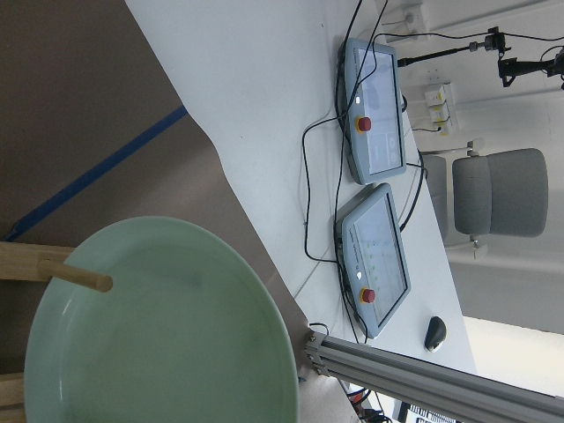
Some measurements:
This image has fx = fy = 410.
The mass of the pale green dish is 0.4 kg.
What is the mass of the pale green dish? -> The mass of the pale green dish is 0.4 kg.
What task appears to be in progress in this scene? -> Possibly handling a dish; unclear
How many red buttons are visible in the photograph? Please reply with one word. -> Two
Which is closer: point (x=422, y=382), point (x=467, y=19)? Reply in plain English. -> Pretty sure it's point (x=422, y=382).
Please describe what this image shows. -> The image shows a pale green round dish beside wooden pieces on a brown surface, with two tablet-like control devices with red buttons, cables, a computer mouse and a grey chair beyond it.
